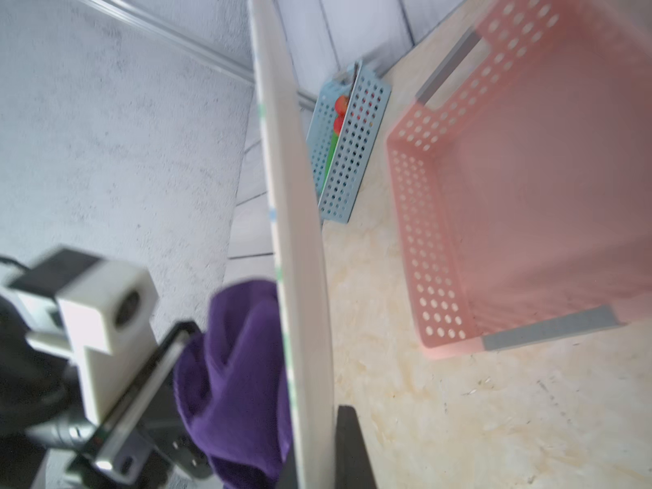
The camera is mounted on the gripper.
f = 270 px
the depth at the point at (461, 422) (inches)? 11.7 in.
What distance separates the point at (540, 57) from the point at (607, 356) (inches)? 10.9 in.
Straight-line distance, the point at (157, 86) to the point at (461, 422) (inches)? 29.4 in.
Next: depth of the point at (426, 152) minus depth of the point at (540, 57). Answer in inches. 3.9 in.
Kindly provide the distance between the point at (172, 276) and the point at (115, 101). Answer in inches. 13.3 in.
From this vantage point, how far off is the point at (115, 101) (inches)? 21.0 in.
